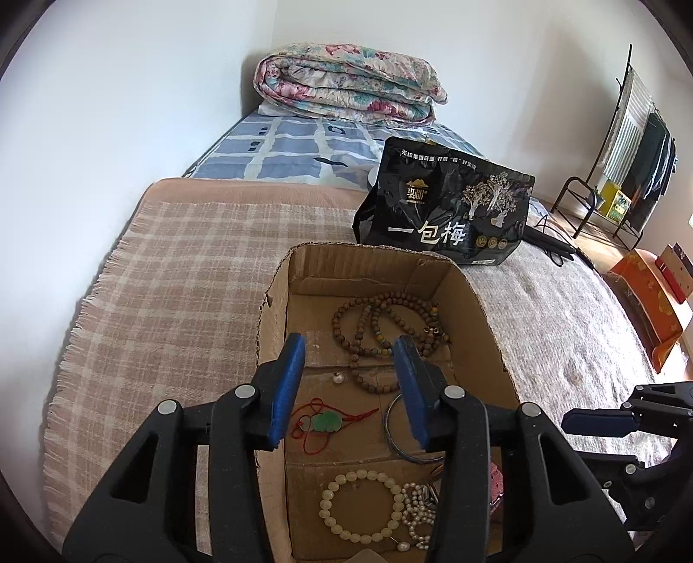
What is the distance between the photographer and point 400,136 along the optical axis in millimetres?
879

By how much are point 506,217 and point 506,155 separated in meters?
1.710

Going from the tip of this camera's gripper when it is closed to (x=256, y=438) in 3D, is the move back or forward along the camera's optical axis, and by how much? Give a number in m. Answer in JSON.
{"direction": "back", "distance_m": 0.069}

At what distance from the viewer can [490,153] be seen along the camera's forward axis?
5.009ft

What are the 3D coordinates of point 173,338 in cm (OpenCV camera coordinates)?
(-16.0, 6.0, 20.3)

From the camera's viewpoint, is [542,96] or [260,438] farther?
[542,96]

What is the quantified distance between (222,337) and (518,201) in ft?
1.301

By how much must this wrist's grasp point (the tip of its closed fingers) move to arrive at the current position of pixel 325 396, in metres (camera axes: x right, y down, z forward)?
(-0.018, 0.062, 0.065)

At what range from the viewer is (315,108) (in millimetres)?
853

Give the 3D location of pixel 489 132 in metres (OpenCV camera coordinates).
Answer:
(0.939, -0.935, 1.412)

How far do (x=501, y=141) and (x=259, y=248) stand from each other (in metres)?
1.857

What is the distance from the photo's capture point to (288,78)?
0.768 meters

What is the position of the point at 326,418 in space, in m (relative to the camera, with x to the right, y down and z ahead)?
(-0.016, 0.109, 0.180)

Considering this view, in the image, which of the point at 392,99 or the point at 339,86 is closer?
the point at 339,86

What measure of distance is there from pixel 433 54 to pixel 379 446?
1.677m

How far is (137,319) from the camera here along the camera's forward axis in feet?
0.669

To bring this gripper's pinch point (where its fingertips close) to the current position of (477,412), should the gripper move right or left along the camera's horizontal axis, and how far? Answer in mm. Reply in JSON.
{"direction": "right", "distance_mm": 39}

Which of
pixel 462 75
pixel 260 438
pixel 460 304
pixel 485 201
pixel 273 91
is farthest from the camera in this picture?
pixel 462 75

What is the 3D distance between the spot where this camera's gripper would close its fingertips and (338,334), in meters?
0.105

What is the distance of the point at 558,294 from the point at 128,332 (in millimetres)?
600

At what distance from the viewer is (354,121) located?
914 mm

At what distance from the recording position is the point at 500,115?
4.327 ft

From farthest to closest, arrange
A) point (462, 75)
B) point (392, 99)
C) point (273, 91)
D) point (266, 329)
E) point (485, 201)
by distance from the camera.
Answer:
point (462, 75) > point (392, 99) > point (273, 91) > point (485, 201) > point (266, 329)

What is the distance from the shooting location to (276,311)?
0.679 feet

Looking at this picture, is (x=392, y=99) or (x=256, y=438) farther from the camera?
(x=392, y=99)

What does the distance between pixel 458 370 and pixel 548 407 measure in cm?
13.4

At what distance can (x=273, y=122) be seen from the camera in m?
0.799
